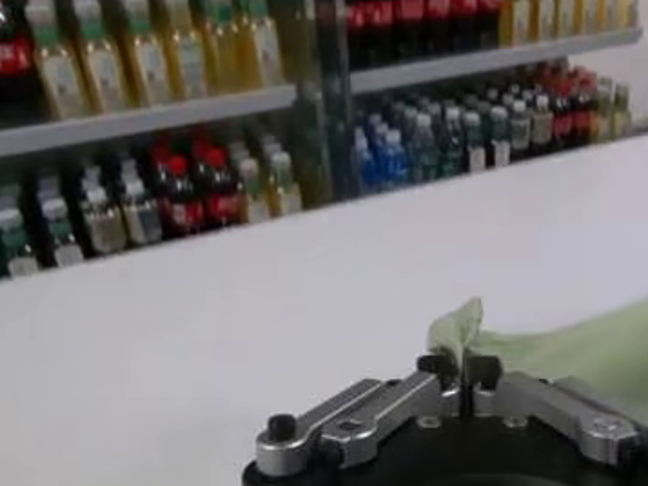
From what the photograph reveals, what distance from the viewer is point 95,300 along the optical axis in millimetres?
475

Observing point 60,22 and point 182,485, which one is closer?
point 182,485

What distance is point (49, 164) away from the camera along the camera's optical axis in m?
1.360

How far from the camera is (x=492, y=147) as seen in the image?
1.468 meters

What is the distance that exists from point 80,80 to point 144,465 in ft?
3.077

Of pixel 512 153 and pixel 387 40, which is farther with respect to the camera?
pixel 512 153

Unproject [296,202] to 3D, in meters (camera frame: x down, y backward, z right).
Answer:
(-0.091, -1.339, -0.053)

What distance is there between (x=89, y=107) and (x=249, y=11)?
1.119ft

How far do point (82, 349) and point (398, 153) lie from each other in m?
1.036

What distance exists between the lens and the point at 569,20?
4.607ft

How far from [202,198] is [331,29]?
432mm

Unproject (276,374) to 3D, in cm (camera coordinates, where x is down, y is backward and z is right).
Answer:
(8.0, -38.1, -2.7)

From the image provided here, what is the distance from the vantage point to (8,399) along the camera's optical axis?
0.395 m

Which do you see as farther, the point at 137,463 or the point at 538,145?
the point at 538,145

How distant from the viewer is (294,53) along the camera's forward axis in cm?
118.0

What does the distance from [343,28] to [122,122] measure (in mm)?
440

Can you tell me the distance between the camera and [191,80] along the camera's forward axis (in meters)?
1.177

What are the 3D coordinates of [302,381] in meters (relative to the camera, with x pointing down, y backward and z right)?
(0.084, -0.373, -0.011)

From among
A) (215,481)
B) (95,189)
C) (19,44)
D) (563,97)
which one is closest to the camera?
(215,481)

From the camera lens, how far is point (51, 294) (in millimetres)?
488

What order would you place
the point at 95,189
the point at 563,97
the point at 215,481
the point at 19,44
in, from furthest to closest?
the point at 563,97 > the point at 95,189 > the point at 19,44 > the point at 215,481

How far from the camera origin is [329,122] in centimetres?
119.6

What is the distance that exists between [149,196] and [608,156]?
903mm
